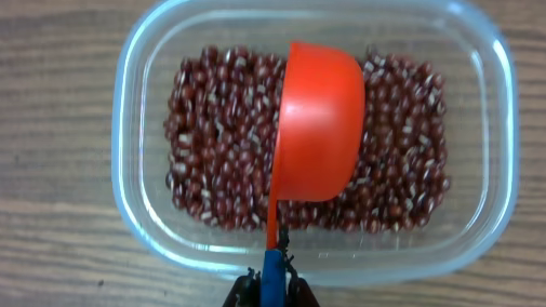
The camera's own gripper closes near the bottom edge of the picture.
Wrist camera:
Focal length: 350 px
> How far are the tips of the gripper jaws from the bowl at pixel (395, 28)? A rough figure will do.
18 cm
